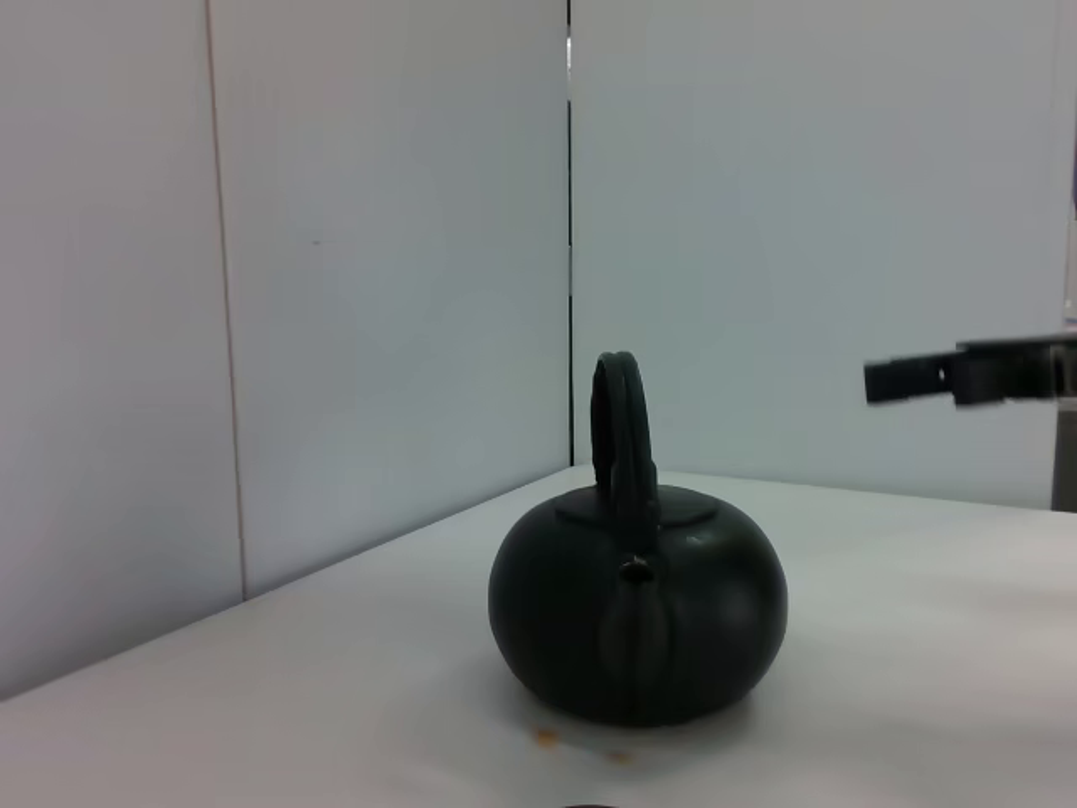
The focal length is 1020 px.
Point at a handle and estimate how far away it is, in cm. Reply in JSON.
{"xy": [626, 475], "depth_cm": 40.8}
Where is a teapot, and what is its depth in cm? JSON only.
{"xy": [641, 601], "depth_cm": 39.7}
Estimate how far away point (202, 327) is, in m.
0.581
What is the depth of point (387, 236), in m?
0.708
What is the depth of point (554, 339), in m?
0.913
